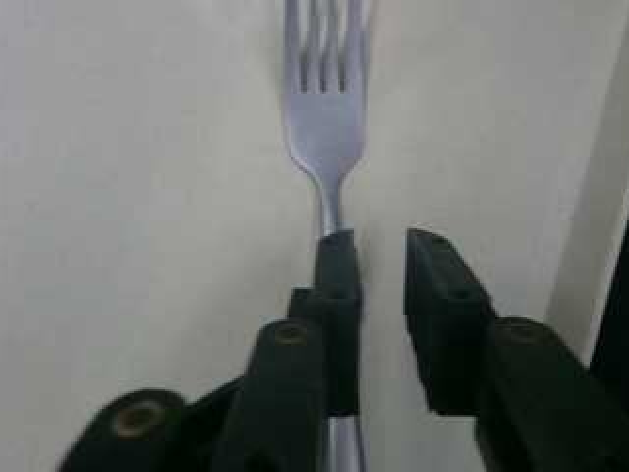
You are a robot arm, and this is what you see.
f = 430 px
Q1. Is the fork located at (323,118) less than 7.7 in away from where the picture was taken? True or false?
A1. true

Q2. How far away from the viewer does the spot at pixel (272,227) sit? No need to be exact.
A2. 5 in

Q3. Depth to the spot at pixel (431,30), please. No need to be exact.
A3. 5 in

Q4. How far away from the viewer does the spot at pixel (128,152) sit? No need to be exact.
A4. 5 in

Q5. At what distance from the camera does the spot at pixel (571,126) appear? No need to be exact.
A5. 5 in

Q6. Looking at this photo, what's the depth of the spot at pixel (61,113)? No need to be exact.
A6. 5 in

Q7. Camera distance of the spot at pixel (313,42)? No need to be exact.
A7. 5 in

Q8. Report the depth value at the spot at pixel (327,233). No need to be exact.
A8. 5 in

